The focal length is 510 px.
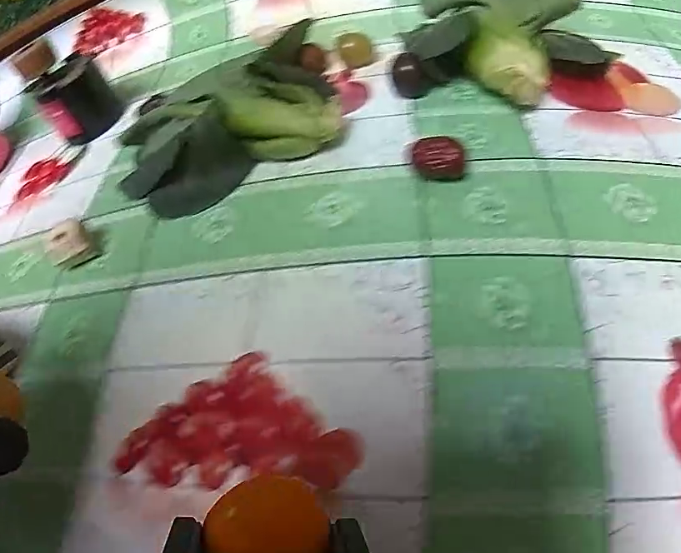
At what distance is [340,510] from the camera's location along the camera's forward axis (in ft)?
0.485

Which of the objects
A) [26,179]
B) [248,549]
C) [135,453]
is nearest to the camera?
[248,549]

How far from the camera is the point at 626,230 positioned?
0.196 meters

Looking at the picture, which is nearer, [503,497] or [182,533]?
[182,533]

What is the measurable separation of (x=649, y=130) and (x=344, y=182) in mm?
170

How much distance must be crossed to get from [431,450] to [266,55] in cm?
23.4

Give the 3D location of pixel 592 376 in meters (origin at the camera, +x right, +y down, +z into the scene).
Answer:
(0.087, 0.029, 0.160)

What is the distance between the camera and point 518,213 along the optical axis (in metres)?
0.211

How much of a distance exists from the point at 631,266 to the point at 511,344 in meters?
0.066

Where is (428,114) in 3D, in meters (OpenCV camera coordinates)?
(0.049, -0.090, 0.270)

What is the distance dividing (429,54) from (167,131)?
0.152m

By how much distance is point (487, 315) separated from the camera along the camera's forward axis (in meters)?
0.182

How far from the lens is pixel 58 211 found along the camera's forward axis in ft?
0.991

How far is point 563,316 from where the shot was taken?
0.579 ft

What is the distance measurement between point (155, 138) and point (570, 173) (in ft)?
0.740

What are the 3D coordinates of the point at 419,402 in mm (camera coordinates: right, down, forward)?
(27, 41, 166)

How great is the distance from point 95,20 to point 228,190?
32.1 centimetres

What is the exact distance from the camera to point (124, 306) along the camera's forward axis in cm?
22.7

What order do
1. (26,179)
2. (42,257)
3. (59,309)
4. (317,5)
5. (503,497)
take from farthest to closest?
1. (317,5)
2. (26,179)
3. (42,257)
4. (59,309)
5. (503,497)

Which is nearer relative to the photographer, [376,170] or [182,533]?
[182,533]

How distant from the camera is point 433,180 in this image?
0.232m

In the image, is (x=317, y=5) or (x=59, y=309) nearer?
(x=59, y=309)

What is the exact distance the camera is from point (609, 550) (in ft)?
0.404
